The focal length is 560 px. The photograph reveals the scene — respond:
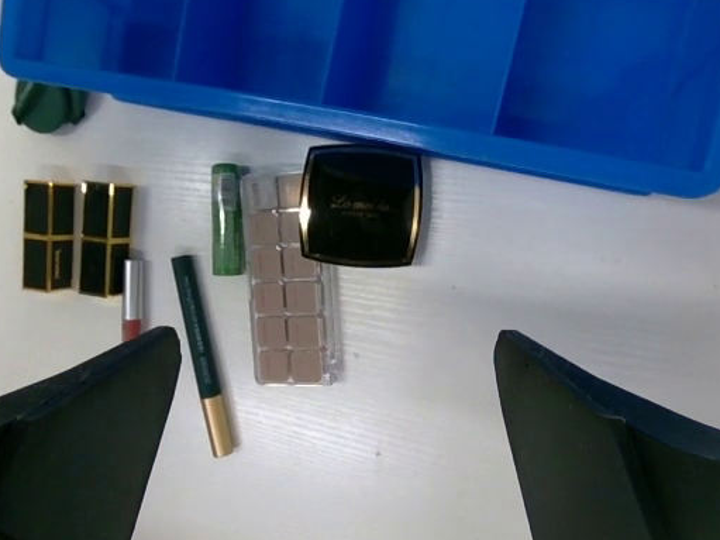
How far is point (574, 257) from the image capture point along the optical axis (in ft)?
0.981

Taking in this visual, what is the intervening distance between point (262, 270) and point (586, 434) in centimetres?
26.3

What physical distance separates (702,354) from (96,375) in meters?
0.294

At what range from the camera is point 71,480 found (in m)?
0.095

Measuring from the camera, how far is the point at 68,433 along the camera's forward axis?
0.094 m

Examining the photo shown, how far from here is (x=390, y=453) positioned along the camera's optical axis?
0.335 meters

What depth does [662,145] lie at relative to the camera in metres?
0.273

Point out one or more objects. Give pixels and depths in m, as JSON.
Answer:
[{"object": "black square compact", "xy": [361, 205], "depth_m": 0.301}]

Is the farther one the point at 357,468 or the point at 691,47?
the point at 357,468

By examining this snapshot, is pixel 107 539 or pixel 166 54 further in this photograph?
pixel 166 54

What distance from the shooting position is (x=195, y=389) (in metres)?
0.365

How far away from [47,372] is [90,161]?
156mm

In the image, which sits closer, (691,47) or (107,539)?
(107,539)

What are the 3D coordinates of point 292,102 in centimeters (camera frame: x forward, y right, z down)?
(24.4, -3.0, -7.4)

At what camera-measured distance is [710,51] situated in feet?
0.753

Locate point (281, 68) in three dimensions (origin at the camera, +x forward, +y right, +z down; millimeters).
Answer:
(328, -47, -120)

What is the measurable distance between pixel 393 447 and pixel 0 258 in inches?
12.24

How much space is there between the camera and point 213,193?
33.4 centimetres
